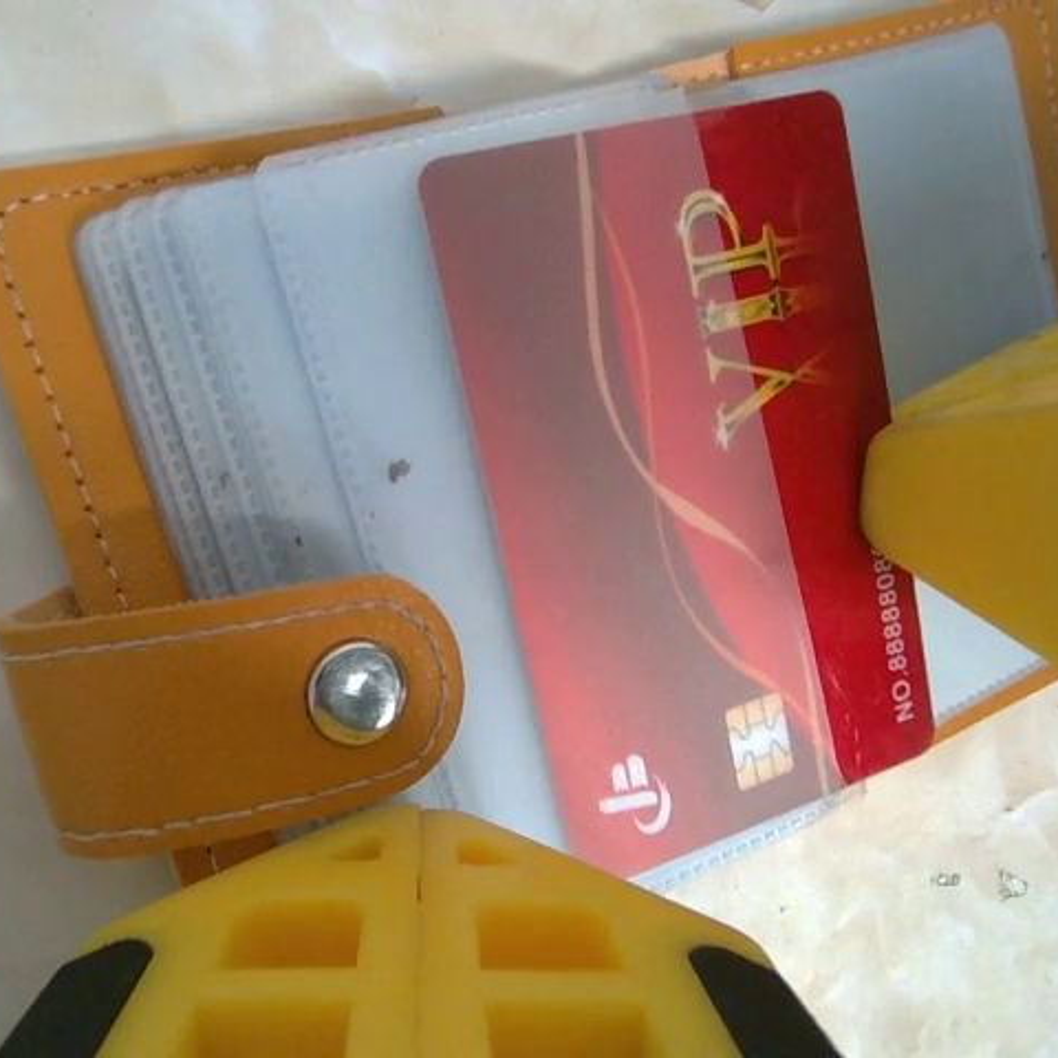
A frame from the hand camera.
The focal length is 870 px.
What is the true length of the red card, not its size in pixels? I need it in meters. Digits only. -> 0.085
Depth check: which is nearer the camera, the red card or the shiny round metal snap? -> shiny round metal snap
